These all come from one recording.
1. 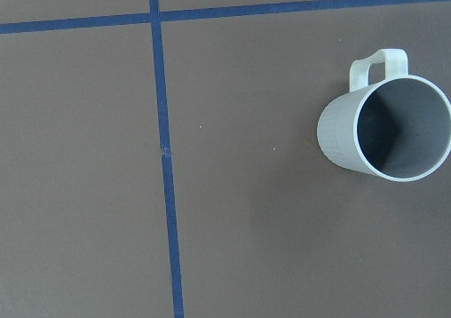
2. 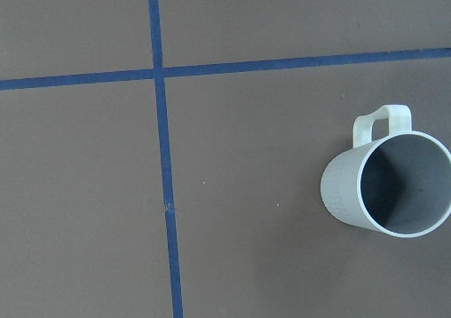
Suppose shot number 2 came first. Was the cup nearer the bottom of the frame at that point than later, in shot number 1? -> Yes.
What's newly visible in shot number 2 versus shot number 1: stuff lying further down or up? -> Up.
